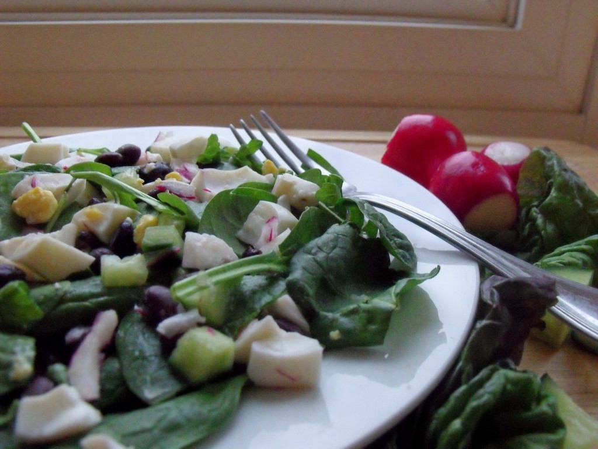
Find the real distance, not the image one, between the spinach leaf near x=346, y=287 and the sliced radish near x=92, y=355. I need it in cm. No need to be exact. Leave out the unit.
7

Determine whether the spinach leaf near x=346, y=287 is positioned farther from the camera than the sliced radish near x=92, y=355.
yes

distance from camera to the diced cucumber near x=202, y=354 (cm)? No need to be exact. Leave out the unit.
19

